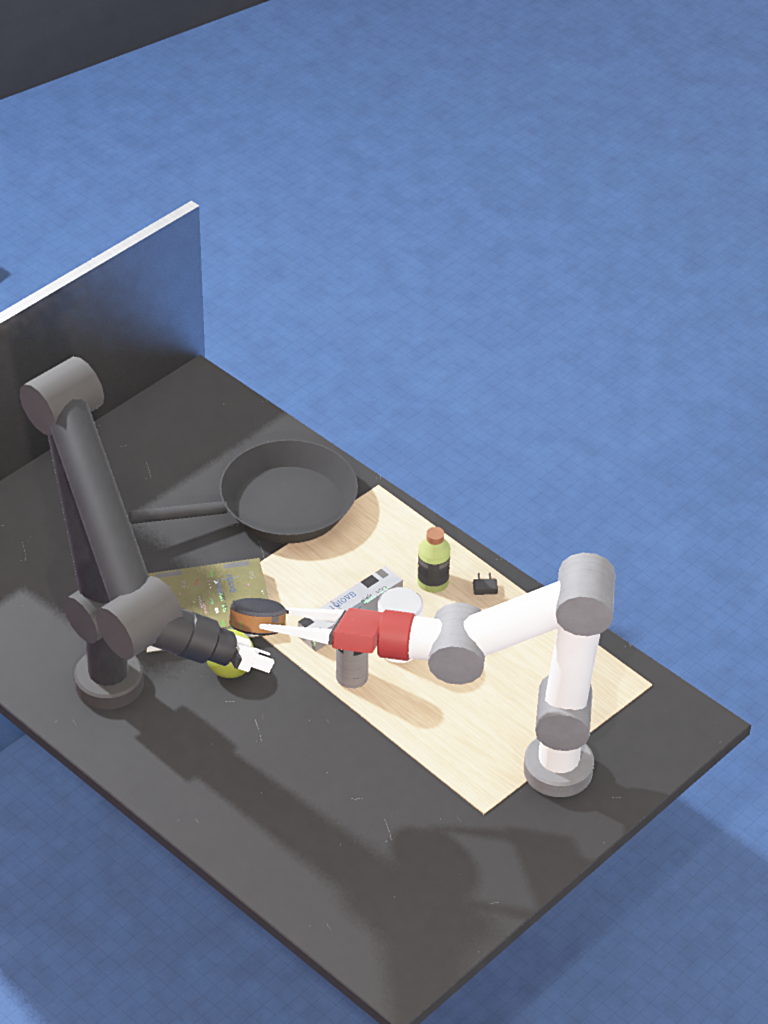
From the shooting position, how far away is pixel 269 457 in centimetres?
449.3

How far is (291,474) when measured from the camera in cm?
448.9

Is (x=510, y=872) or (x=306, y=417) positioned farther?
(x=306, y=417)

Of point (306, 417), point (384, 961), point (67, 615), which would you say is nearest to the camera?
point (384, 961)

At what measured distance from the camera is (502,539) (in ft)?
17.53

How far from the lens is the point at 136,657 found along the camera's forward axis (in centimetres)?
413.4

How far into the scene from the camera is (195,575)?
4.26 metres

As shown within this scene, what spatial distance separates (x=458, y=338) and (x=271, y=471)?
1.41m

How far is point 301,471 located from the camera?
14.746ft

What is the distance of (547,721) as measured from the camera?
3.87 m

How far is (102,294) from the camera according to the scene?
4.42 m

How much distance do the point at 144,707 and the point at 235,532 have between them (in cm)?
42.4

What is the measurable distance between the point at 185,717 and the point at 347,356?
1820 mm

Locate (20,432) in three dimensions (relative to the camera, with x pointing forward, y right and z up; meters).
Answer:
(4.446, -0.636, 0.139)

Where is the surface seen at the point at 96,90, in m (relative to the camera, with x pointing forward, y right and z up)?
(6.483, -0.733, 1.075)

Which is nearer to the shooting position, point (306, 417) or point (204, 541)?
point (204, 541)

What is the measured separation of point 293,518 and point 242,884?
2.589ft
